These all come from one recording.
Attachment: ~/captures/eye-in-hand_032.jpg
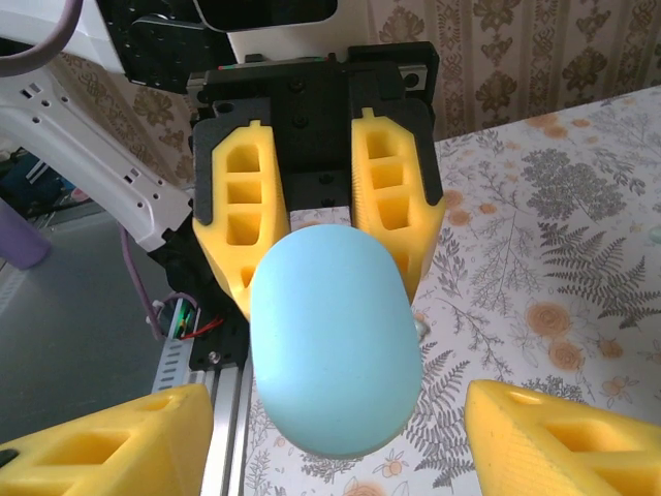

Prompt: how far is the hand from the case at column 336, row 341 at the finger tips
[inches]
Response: I'd put it at 0.6 in.

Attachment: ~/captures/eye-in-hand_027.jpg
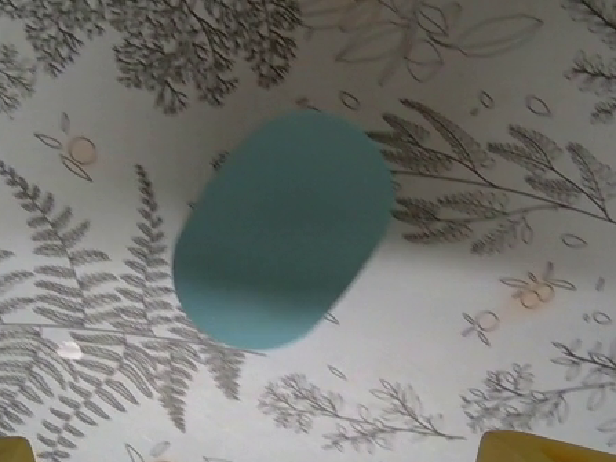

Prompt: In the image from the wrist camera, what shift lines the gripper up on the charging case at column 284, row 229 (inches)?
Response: I'd say 0.3 in to the right and 1.0 in up.

